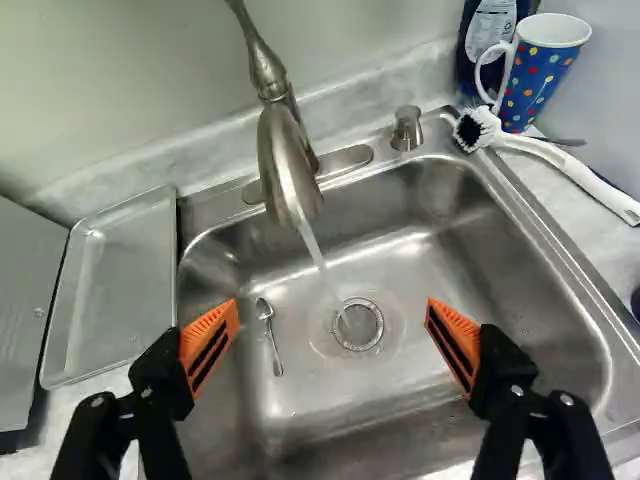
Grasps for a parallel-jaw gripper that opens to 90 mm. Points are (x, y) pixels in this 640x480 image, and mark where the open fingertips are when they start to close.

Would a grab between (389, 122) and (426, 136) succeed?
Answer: Yes

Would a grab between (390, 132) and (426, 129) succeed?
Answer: Yes

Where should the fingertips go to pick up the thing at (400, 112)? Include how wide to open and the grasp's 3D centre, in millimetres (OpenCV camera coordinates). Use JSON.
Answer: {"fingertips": [[388, 128], [427, 128]], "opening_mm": 66, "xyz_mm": [138, -214, 421]}

